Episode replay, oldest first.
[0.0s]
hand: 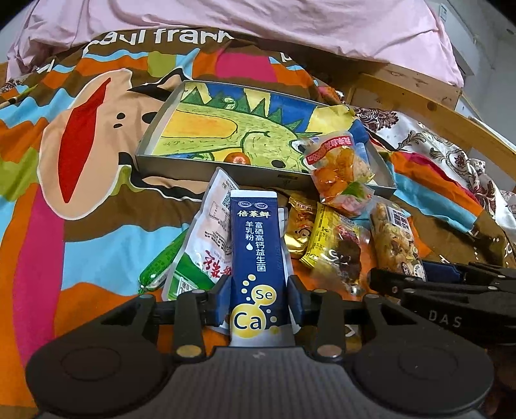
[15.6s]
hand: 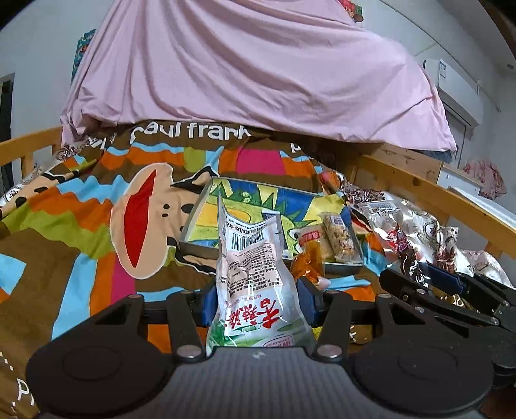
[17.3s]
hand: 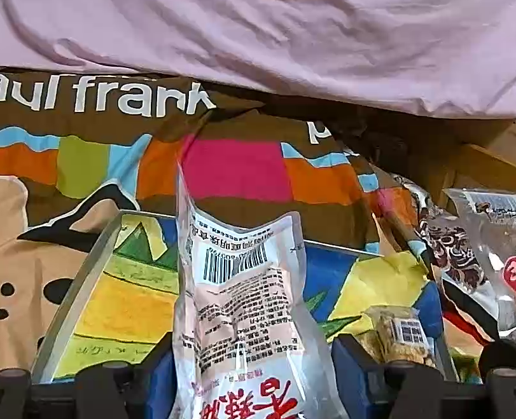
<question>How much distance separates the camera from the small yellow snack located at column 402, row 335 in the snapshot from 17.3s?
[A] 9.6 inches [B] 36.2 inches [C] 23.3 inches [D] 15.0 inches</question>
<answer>D</answer>
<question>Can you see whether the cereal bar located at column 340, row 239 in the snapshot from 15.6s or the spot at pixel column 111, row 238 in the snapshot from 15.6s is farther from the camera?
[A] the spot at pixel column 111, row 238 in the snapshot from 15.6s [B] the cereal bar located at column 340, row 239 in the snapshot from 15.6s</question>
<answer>B</answer>
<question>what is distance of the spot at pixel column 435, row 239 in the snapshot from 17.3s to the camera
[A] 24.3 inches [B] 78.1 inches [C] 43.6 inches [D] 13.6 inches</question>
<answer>A</answer>
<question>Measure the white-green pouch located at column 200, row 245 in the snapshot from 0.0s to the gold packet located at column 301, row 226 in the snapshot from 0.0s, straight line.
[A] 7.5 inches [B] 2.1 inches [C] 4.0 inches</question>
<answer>C</answer>
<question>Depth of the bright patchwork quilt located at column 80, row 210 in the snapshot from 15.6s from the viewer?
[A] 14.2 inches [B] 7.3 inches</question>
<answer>A</answer>
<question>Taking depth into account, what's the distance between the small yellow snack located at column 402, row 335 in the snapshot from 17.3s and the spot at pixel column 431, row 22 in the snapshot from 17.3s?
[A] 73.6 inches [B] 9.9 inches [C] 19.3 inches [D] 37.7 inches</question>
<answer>C</answer>
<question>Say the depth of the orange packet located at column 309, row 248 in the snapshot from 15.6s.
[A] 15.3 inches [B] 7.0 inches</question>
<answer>A</answer>
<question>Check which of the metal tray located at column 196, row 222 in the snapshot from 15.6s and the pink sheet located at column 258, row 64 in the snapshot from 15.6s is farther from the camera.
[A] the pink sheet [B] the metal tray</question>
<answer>A</answer>
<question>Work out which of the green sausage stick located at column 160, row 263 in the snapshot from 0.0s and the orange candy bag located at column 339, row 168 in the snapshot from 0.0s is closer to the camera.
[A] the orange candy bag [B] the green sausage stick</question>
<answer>B</answer>
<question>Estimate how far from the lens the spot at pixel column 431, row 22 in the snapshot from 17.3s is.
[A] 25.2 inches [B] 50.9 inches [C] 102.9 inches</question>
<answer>A</answer>
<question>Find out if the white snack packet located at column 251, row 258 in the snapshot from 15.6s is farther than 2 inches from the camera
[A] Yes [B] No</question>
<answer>A</answer>
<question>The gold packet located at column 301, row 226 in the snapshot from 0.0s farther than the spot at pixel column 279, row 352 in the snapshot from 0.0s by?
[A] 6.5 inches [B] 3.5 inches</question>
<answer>A</answer>
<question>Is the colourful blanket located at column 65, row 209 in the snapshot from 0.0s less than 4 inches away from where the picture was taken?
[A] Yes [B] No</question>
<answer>B</answer>
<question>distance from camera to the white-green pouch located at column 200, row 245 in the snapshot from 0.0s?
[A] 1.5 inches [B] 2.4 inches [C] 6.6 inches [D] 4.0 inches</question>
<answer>C</answer>
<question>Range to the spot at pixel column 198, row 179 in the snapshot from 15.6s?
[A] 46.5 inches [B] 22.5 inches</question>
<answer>B</answer>
